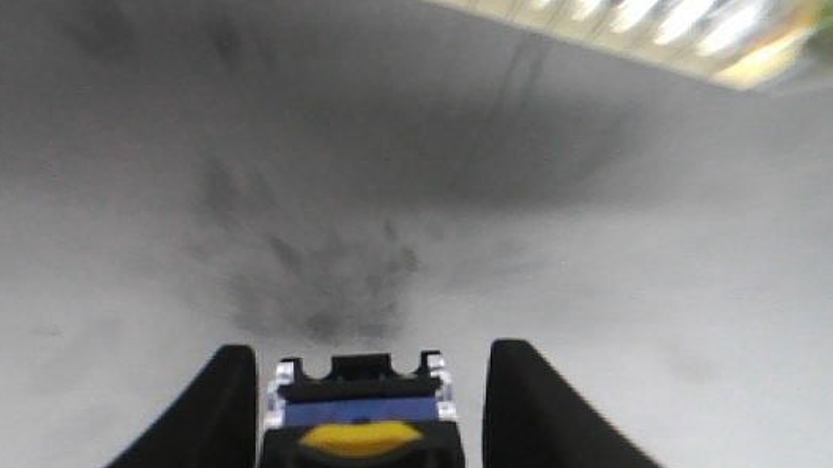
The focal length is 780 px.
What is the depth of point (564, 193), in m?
0.200
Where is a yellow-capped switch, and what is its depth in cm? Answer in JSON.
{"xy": [358, 440], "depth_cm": 10.0}
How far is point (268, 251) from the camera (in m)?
0.208
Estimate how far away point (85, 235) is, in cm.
21.1
